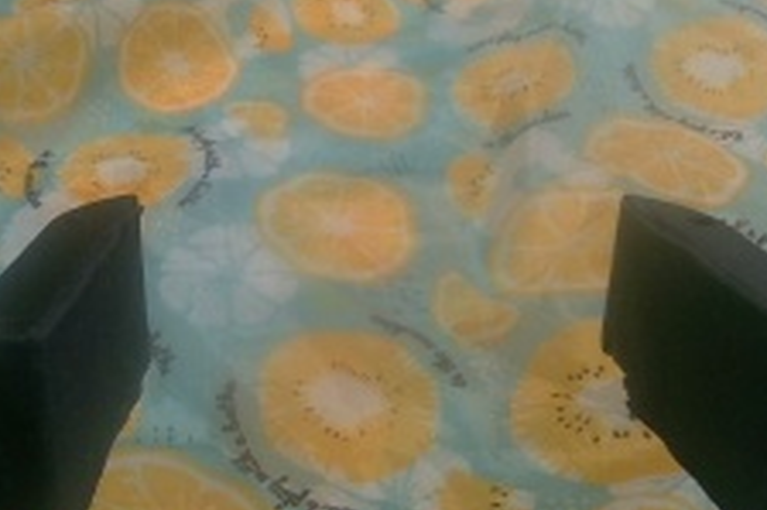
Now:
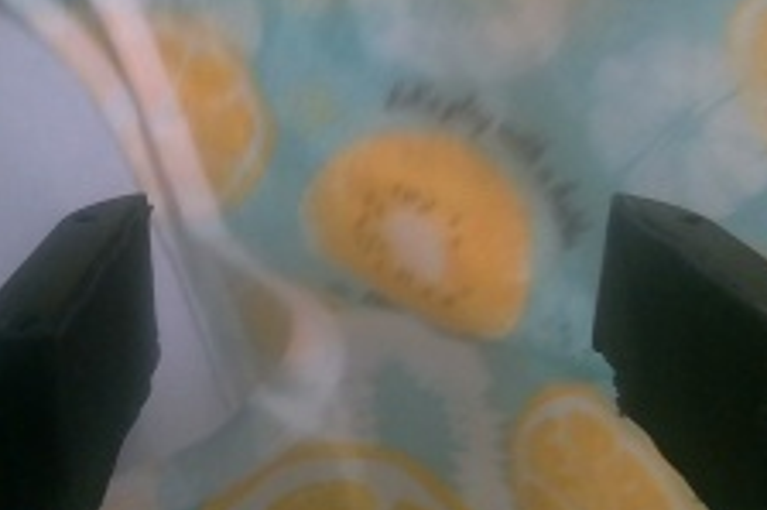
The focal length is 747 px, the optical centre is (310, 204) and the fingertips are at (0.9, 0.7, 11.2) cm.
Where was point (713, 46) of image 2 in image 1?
[245, 223]
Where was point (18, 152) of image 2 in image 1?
out of view
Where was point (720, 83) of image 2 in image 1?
[251, 244]
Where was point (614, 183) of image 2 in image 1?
[183, 321]
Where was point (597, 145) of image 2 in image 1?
[166, 301]
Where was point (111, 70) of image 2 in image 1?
out of view
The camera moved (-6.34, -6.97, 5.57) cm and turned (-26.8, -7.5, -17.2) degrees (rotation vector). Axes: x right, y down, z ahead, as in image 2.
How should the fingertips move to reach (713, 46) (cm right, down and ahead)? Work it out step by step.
Match in image 1: (245, 223)
Lens distortion: small
Corrected for the turn = (245, 223) rotated by (26.8, 7.5, 17.2) degrees = (396, -152)
Disparity in x = 396 - 713 = -317 px
Pixels from centre = 396 - 310 = 86 px
Depth = (focal length * move right - pixels from centre * move ahead) / disparity = (747 * (-6.34) - 86 * 5.57) / (-317) = (-4735.98 - 479.02) / (-317) = -5215 / (-317) = 16.5 cm
Right of the camera = (x - centre x) * depth / focal length = (713 - 310) * 16.5 / 747 = 8.9 cm
Down from the camera = (y - centre y) * depth / focal length = (46 - 204) * 16.5 / 747 = -3.5 cm
Offset = (right, down, depth) - fingertips = (8.9, -3.5, 16.5) - (0.9, 0.7, 11.2) = (8.0, -4.2, 5.3) cm
Would closing now pinch that exact spot? no
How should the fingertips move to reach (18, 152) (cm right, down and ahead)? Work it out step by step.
Match in image 1: out of view, so can't triangulate
Depth: about 15.4 cm
Right of the camera = (x - centre x) * depth / focal length = (18 - 310) * 15.4 / 747 = -6.0 cm
Down from the camera = (y - centre y) * depth / focal length = (152 - 204) * 15.4 / 747 = -1.1 cm
Offset = (right, down, depth) - fingertips = (-6.0, -1.1, 15.4) - (0.9, 0.7, 11.2) = (-6.9, -1.8, 4.2) cm
Would closing now pinch that exact spot? no
